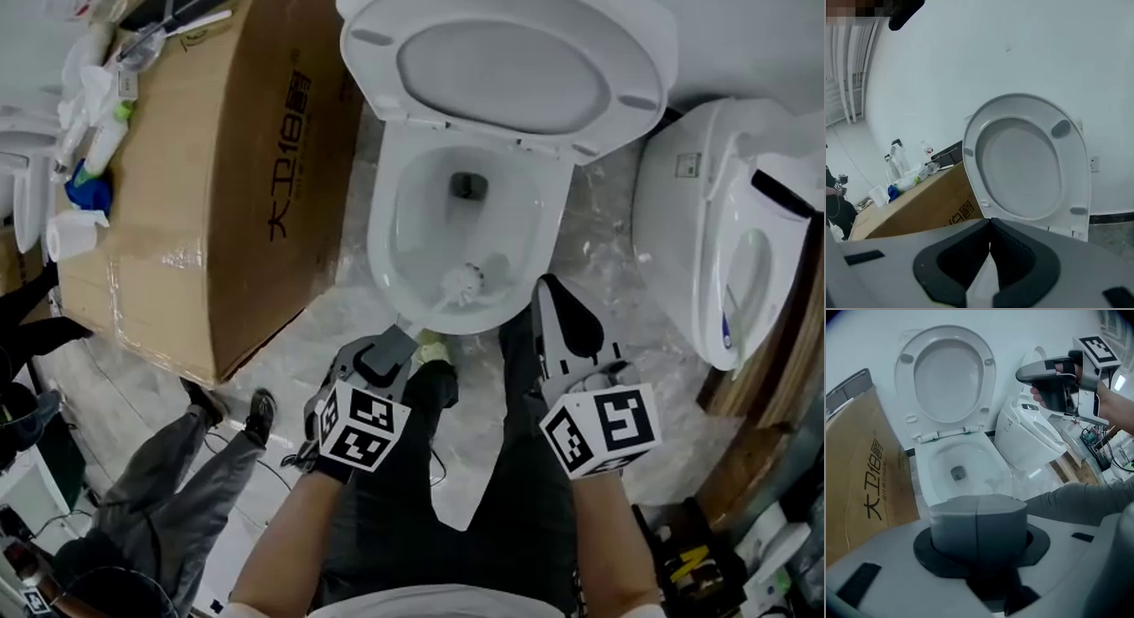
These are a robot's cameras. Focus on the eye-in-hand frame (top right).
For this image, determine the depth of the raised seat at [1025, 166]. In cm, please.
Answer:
29 cm
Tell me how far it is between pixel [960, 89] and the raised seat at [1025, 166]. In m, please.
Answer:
0.59 m
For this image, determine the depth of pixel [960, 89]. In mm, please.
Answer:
655 mm
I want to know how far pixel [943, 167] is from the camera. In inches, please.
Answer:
27 in
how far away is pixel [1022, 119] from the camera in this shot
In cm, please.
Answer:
25 cm
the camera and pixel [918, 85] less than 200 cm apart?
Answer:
Yes
